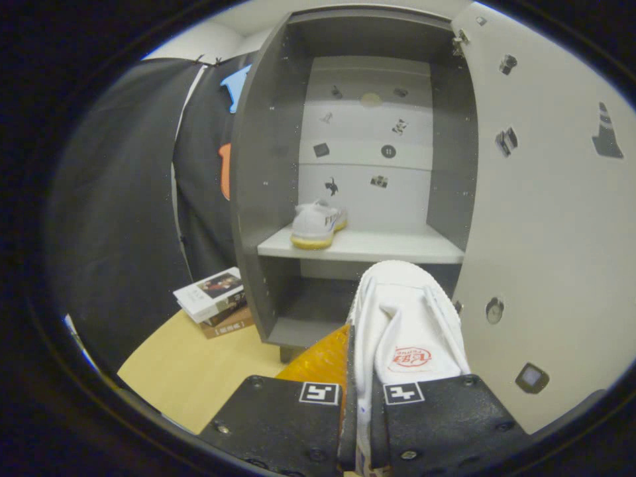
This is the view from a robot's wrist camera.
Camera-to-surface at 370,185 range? ~51.1 centimeters
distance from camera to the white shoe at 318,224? ~31.5 centimeters
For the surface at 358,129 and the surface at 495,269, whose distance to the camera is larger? the surface at 358,129
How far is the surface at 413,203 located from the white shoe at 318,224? ~31.4 centimeters
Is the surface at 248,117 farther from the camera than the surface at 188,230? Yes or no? no
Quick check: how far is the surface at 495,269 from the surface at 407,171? ~37.4 centimeters
